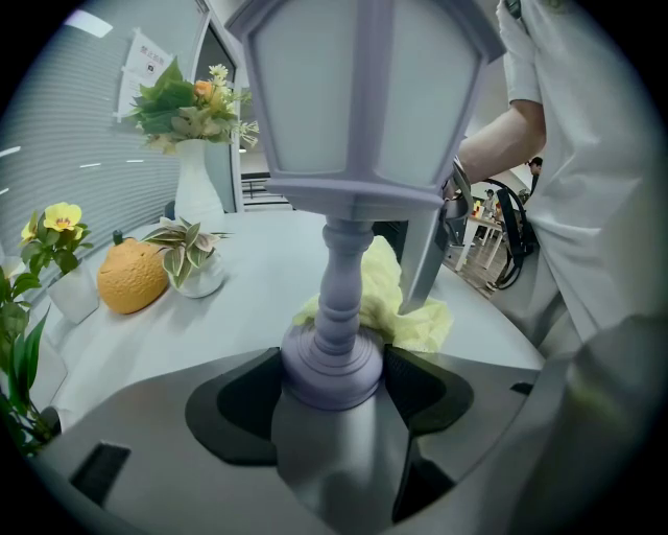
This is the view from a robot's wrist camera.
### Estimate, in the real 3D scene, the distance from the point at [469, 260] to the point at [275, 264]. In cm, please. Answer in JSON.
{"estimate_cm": 308.7}

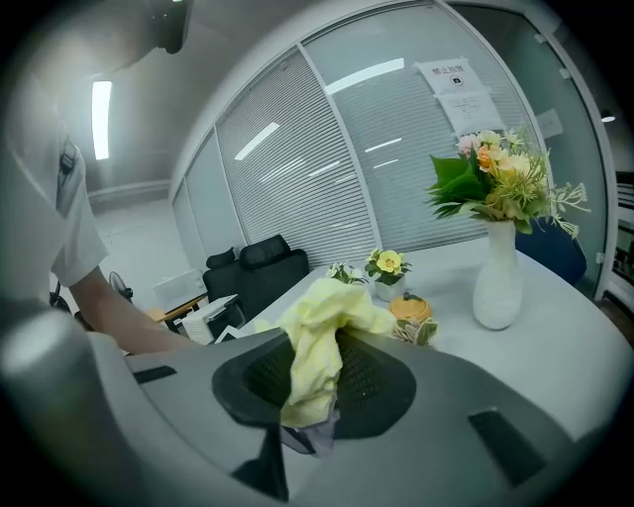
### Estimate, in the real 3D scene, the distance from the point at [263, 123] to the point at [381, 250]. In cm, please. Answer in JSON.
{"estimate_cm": 123.4}

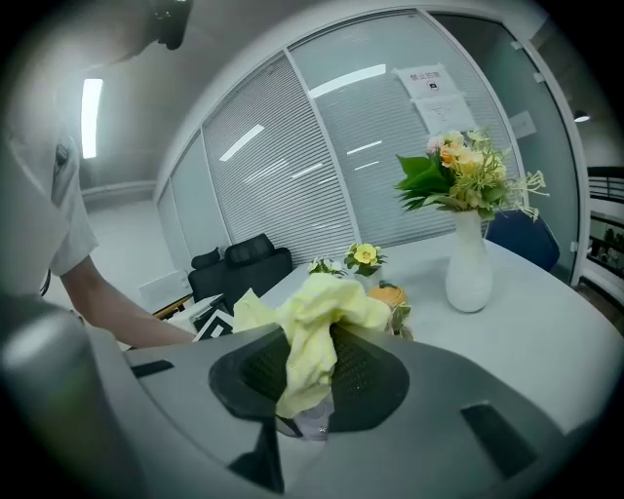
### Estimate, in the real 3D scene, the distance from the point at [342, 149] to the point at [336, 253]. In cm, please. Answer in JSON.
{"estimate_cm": 62.5}

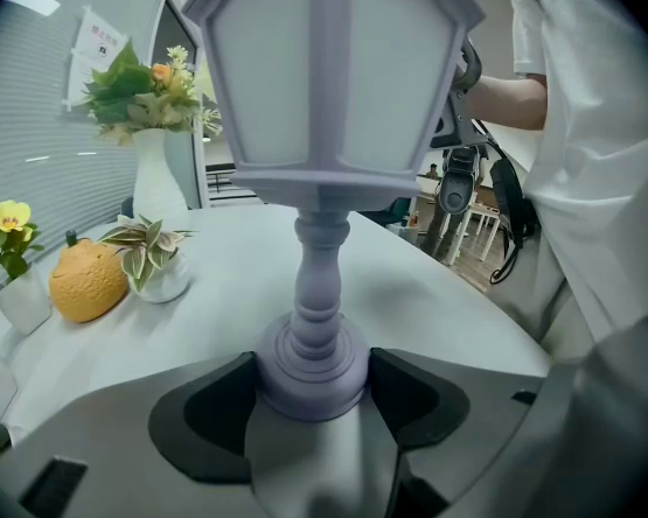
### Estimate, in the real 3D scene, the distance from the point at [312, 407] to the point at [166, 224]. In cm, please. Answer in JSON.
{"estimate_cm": 34.1}

